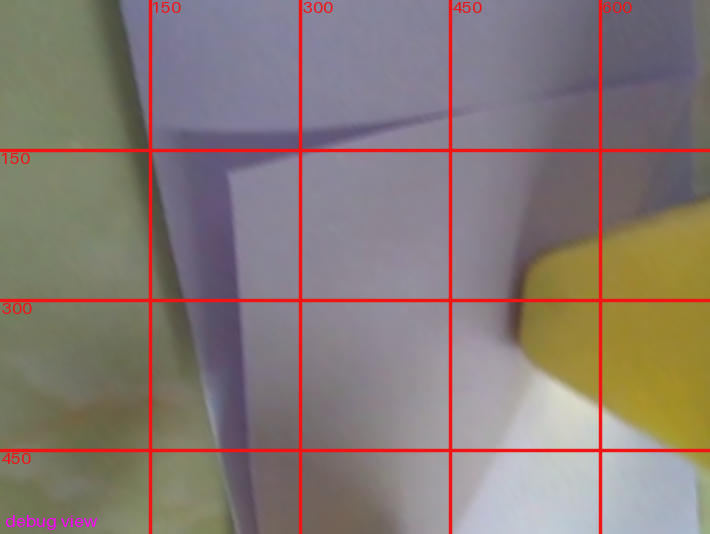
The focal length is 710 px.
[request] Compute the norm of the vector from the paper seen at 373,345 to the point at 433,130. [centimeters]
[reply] 2.7
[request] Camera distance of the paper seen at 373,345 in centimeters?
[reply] 8.5
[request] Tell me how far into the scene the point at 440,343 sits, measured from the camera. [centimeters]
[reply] 9.1
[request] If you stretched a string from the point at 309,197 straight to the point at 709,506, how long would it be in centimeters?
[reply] 12.2
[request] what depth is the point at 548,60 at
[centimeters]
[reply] 9.7
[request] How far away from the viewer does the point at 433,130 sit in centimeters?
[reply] 8.7
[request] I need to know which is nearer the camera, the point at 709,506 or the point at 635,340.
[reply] point at 635,340
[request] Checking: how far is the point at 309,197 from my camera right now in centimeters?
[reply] 7.8
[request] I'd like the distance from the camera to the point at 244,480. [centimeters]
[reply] 7.6
